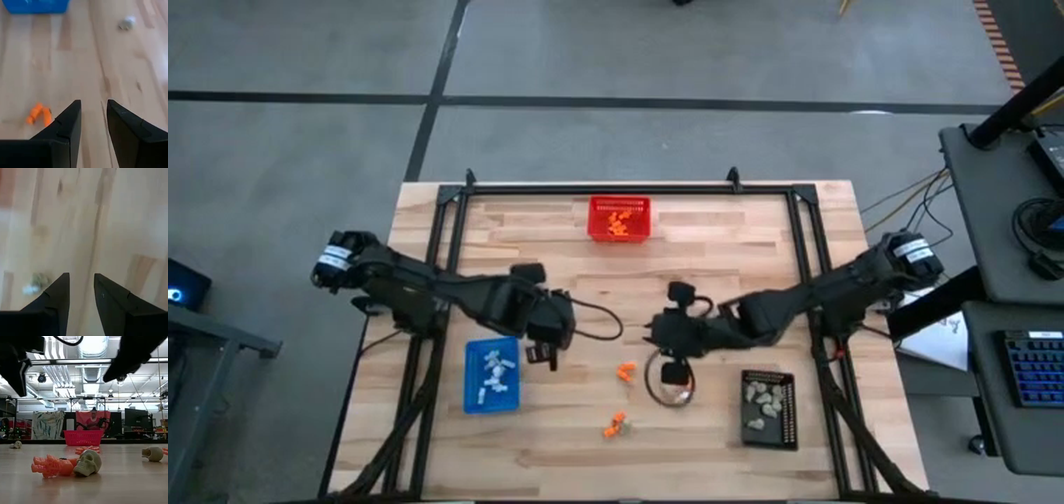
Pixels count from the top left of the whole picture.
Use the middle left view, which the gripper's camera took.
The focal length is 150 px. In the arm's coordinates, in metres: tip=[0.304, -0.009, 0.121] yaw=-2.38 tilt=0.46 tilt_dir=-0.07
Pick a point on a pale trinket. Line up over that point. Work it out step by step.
Pale trinket: pixel (35, 282)
Spot straight below the gripper: (102, 264)
Offset right in the image ≈ -0.110 m
Offset up in the image ≈ -0.034 m
Image right, in the arm's axes = (cos(yaw), sin(yaw)) = (cos(-2.38), sin(-2.38)) = (-0.724, -0.690)
Image up, in the arm's axes = (-sin(yaw), cos(yaw)) = (0.690, -0.724)
Move = offset right × image right + offset up × image up = -0.110 × (-0.724, -0.690) + (-0.034) × (0.690, -0.724) = (0.056, 0.101) m
New position = tip + move = (0.304, -0.009) + (0.056, 0.101) = (0.360, 0.092) m
Distance to move = √(0.056² + 0.101²) = 0.115 m
Lined up already (within 0.02 m)? 0.115 ≥ 0.02, so no
